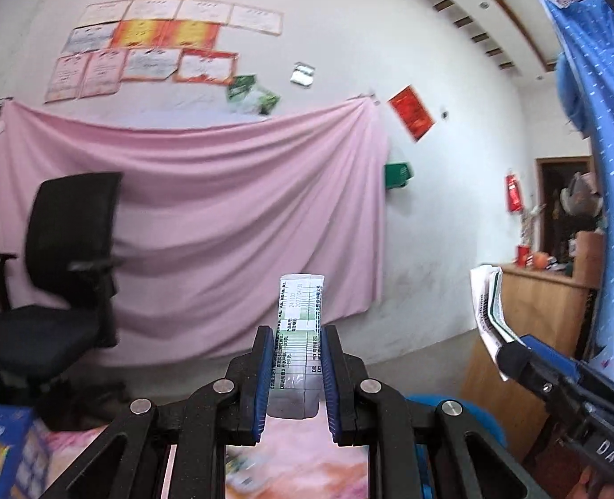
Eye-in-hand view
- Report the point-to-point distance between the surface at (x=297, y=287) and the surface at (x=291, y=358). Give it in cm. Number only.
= 3.9
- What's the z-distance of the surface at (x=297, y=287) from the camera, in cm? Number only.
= 13.5
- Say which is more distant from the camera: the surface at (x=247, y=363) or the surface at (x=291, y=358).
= surface at (x=291, y=358)
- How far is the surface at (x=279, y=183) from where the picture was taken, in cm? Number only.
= 109.1
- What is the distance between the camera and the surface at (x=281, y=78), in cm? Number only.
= 110.2
